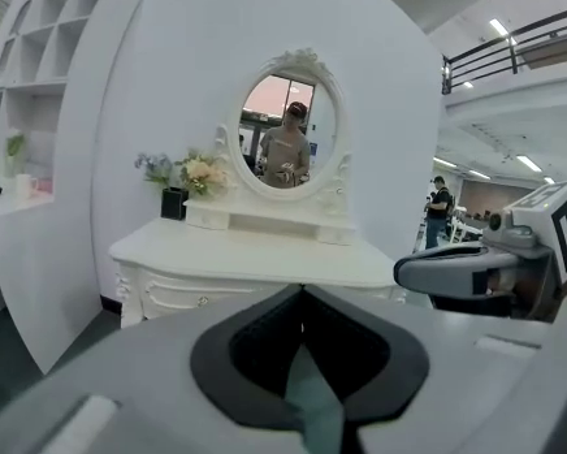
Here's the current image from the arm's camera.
Comparing pixel <143, 255> and the table near <250, 250>, the more distant object is the table near <250, 250>.
Looking at pixel <232, 74> and pixel <137, 294>, the camera sits closer to pixel <137, 294>.
The distance between the lens and pixel <273, 260> is 64.8 centimeters.
Behind pixel <148, 80>, at a greater camera distance, sits pixel <398, 198>, by 31.4 centimeters.
